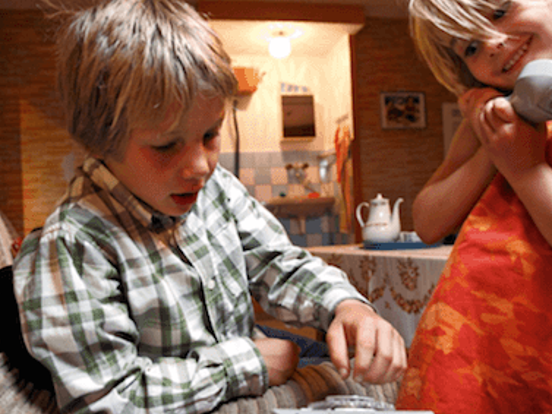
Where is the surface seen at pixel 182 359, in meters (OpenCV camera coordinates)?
(-0.12, 0.20, 0.68)

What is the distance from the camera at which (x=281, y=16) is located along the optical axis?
179 inches

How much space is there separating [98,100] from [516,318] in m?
0.60

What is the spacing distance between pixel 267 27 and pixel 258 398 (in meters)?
4.38

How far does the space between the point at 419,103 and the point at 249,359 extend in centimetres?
494

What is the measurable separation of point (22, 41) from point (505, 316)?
4.71 m

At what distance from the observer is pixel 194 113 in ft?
2.16

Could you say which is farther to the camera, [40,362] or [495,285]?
[495,285]

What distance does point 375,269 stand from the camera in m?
2.01

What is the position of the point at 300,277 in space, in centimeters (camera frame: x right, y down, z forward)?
(4, 11, 83)

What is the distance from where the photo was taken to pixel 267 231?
888mm

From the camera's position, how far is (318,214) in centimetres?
508

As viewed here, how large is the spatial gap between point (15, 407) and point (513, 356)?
24.2 inches

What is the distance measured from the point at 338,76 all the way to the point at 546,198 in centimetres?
465

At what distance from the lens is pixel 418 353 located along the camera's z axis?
766 millimetres

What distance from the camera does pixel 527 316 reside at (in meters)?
0.69

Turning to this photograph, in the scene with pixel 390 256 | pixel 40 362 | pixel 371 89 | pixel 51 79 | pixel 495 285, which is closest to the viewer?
pixel 40 362

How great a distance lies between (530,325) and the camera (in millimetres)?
688

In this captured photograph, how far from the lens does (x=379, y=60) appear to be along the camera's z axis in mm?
5174

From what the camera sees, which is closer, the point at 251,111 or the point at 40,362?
the point at 40,362

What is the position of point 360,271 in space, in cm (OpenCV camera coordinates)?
(33, 26, 213)

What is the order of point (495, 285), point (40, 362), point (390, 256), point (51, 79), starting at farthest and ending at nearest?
point (51, 79) > point (390, 256) > point (495, 285) > point (40, 362)

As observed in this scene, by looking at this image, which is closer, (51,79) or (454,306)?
(454,306)
